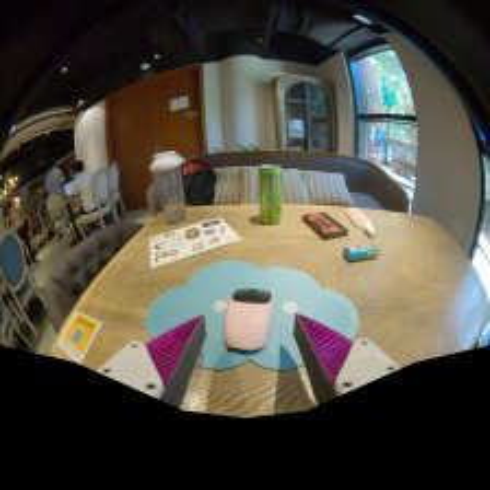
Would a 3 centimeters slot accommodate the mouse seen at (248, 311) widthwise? Nope
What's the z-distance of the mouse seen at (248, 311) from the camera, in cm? 22.7
